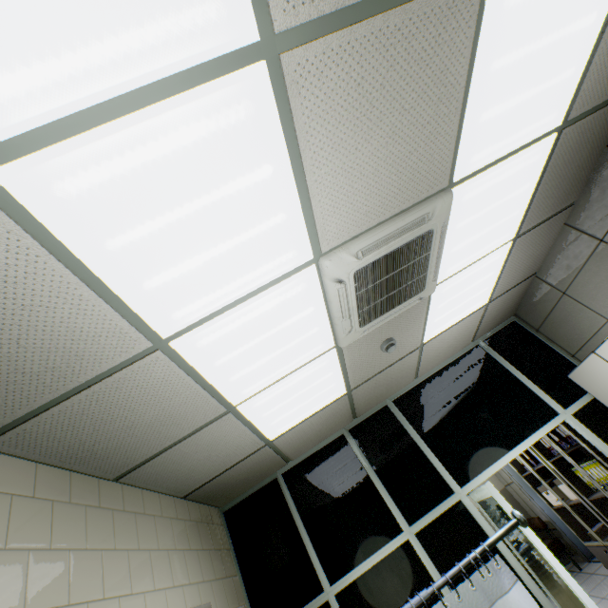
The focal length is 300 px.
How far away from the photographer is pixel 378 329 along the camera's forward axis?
2.73 metres

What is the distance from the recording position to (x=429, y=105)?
1502 mm

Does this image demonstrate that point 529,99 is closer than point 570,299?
Yes

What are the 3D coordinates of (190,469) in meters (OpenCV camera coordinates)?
(-1.01, 1.48, 2.72)

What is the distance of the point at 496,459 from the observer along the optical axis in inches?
137

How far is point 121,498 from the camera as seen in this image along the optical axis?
2262 mm

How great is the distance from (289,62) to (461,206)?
159cm

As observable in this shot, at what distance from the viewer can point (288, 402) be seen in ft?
9.18

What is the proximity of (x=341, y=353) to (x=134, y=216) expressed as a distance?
1998 millimetres

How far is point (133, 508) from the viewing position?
2.33 metres

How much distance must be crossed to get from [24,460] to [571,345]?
545 cm

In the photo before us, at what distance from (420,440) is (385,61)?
381cm

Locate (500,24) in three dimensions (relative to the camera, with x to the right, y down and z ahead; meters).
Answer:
(0.91, -1.29, 1.40)

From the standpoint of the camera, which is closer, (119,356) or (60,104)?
(60,104)

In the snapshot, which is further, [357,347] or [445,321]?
[445,321]

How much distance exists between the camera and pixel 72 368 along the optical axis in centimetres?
147

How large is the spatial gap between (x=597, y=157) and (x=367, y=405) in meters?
3.36

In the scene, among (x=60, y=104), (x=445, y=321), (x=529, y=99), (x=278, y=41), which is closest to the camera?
(x=60, y=104)

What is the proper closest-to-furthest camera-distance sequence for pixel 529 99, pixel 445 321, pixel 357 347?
pixel 529 99
pixel 357 347
pixel 445 321

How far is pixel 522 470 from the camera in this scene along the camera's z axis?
544 centimetres

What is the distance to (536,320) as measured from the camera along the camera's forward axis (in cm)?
418

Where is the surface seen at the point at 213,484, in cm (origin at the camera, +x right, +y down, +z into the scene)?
(-94, 187, 316)

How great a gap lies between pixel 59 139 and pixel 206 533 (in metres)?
3.63
